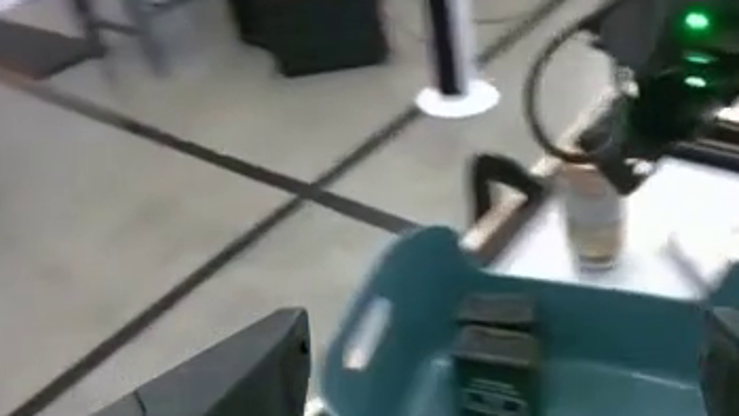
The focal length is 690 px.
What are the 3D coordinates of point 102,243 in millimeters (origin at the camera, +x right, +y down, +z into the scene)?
(-877, 121, 2376)

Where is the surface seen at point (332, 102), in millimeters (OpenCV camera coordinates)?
(-145, -436, 2884)

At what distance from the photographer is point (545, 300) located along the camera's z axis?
50.6cm

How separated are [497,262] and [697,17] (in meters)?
0.327

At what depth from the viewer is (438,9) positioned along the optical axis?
8.015 feet

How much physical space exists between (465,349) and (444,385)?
92mm

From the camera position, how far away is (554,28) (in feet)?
9.980

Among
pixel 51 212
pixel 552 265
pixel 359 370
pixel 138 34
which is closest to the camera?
pixel 359 370

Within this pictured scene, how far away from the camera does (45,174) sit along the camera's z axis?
9.358 ft

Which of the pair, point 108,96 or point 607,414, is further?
point 108,96

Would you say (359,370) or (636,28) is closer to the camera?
(636,28)

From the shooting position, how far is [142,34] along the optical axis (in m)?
3.481

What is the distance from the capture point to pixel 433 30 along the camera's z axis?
2.505 meters

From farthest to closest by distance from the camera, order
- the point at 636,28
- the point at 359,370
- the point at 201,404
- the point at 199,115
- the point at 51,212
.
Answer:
the point at 199,115, the point at 51,212, the point at 359,370, the point at 636,28, the point at 201,404

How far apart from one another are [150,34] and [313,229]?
1817 millimetres

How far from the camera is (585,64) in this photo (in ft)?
8.859

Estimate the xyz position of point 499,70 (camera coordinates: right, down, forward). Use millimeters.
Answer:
(545, -572, 2827)

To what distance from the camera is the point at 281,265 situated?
2097 millimetres

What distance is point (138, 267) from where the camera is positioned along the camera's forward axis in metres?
2.236

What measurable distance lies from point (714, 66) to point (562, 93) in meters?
2.275

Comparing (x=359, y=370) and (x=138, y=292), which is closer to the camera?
(x=359, y=370)

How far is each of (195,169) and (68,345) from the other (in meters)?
0.857

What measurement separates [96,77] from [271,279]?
2.029 m
